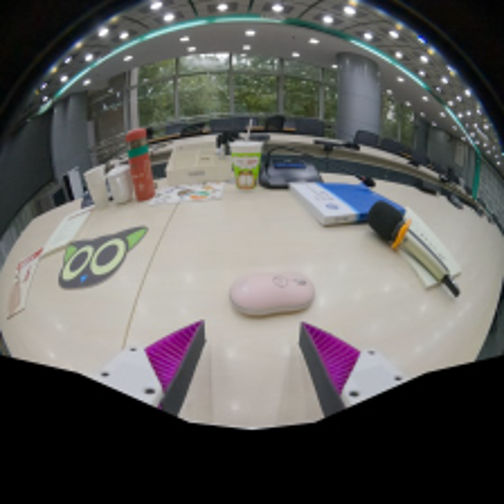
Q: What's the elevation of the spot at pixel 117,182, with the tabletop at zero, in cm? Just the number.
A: 8.0
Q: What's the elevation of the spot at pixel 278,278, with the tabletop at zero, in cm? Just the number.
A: 3.1
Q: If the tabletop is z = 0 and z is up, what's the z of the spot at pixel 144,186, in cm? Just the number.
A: 4.5
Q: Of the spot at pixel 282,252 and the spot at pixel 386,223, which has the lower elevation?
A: spot at pixel 282,252
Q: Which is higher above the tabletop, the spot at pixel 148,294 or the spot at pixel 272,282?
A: spot at pixel 272,282
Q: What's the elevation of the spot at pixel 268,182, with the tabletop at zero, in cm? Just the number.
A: 1.8
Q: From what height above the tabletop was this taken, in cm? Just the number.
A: 20.4
